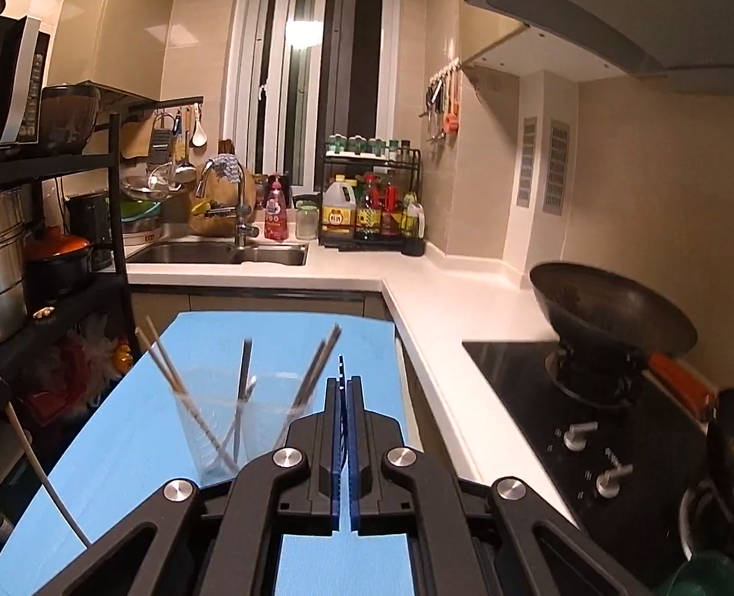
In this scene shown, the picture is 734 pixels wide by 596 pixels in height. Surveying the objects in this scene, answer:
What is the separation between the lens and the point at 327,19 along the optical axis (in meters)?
1.267

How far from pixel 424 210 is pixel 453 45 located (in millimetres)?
663

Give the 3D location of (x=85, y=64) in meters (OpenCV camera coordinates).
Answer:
(-0.874, -0.758, 0.652)

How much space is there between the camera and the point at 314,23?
1271 mm

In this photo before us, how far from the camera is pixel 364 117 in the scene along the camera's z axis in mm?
1468

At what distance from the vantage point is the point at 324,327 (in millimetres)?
785

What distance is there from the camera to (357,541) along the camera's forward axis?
0.322m

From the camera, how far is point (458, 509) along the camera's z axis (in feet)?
0.202

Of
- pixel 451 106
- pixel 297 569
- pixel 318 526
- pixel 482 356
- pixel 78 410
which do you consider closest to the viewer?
pixel 318 526

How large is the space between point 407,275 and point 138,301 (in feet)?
2.858

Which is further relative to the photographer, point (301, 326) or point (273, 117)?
point (273, 117)

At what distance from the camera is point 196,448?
34.7 centimetres

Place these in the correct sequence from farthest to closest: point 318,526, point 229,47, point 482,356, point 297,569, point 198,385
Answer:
1. point 229,47
2. point 482,356
3. point 198,385
4. point 297,569
5. point 318,526

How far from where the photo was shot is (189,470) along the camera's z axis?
0.380 meters

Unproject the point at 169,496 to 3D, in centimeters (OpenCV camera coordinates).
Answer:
(-4.2, 4.3, 5.9)

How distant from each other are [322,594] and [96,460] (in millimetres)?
355

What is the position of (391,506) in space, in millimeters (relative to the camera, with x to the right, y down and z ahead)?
(6, 46, 67)

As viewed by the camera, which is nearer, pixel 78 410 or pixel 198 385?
pixel 198 385

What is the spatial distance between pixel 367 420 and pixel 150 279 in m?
1.075

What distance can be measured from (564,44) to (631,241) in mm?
520

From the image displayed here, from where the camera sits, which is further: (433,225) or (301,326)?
(433,225)

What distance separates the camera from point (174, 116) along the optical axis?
4.098ft

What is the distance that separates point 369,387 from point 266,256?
89.9 cm
